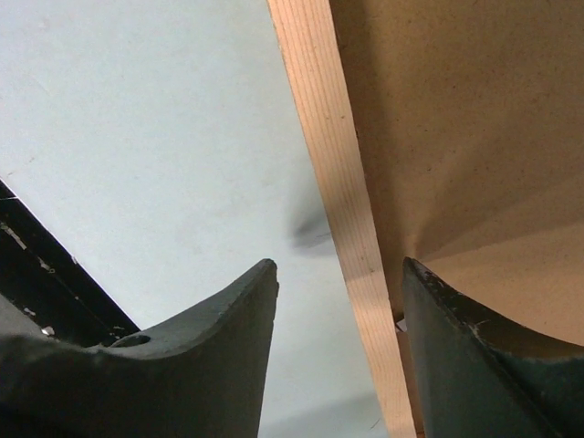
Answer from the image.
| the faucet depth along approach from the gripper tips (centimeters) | faucet not visible |
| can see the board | true |
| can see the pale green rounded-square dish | false |
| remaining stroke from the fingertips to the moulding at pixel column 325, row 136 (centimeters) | 0.8 |
